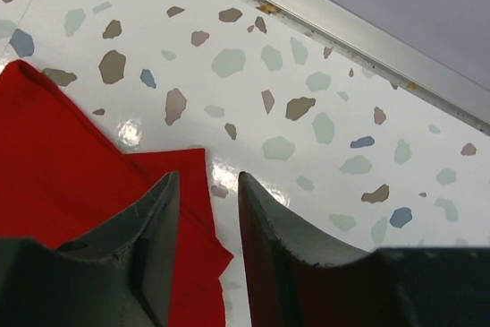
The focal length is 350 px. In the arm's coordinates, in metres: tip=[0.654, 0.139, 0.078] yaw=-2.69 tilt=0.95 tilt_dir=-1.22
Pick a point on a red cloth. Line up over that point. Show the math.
Red cloth: at (13, 164)
Going straight down, the gripper lands at: (194, 176)
Error right in the image ≈ -0.097 m
Error up in the image ≈ 0.006 m
Image right, in the arm's axes = (cos(yaw), sin(yaw)) = (cos(-2.69), sin(-2.69)) = (-0.900, -0.436)
Image up, in the arm's axes = (-sin(yaw), cos(yaw)) = (0.436, -0.900)
Move = error right · image right + error up · image up = -0.097 · (-0.900, -0.436) + 0.006 · (0.436, -0.900) = (0.090, 0.037) m
New position = tip + move = (0.654, 0.139) + (0.090, 0.037) = (0.744, 0.176) m
Length of the move = √(0.090² + 0.037²) = 0.097 m
Lined up already (within 0.02 m)? 0.097 ≥ 0.02, so no
